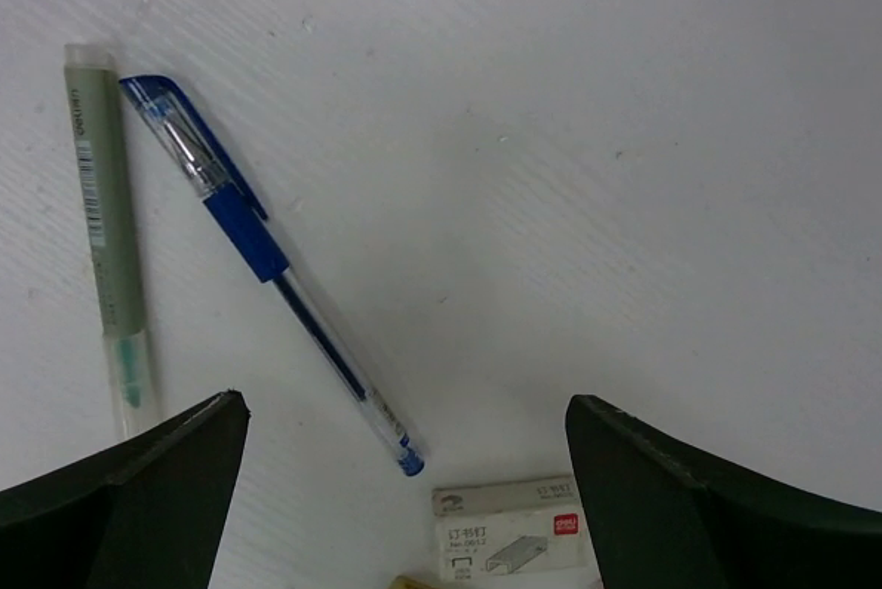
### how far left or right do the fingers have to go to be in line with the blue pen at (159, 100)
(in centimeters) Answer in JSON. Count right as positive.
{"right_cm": -6.6}

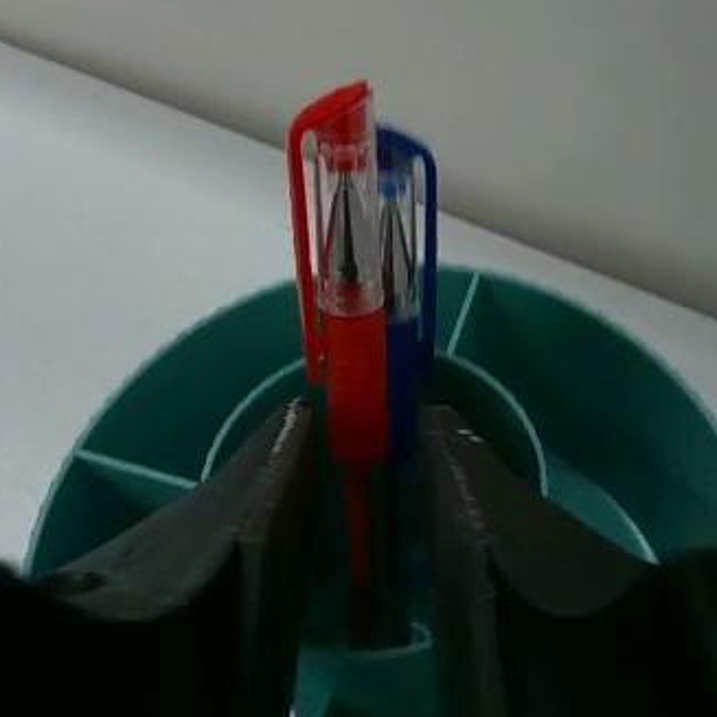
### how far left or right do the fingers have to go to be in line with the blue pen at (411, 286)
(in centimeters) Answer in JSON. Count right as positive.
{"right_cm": 0.7}

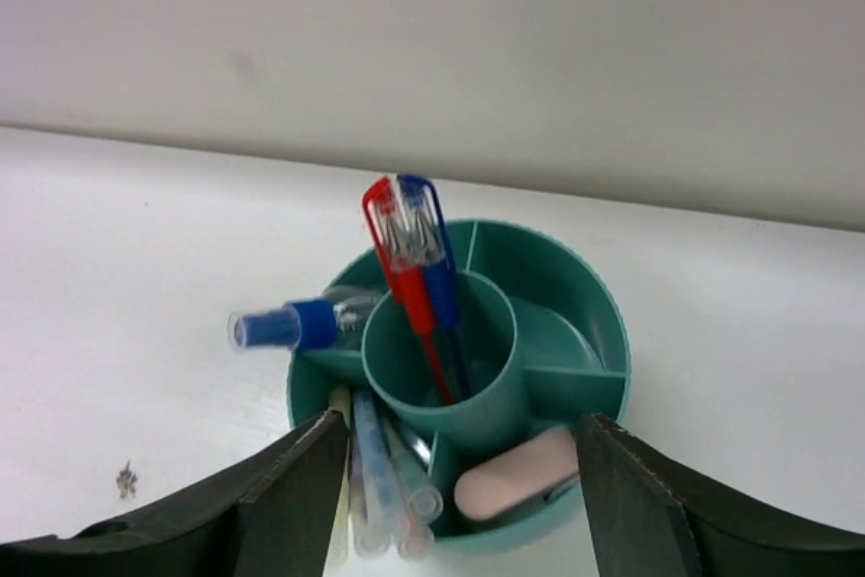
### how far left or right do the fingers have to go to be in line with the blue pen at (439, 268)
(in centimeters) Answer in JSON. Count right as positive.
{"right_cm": -0.8}

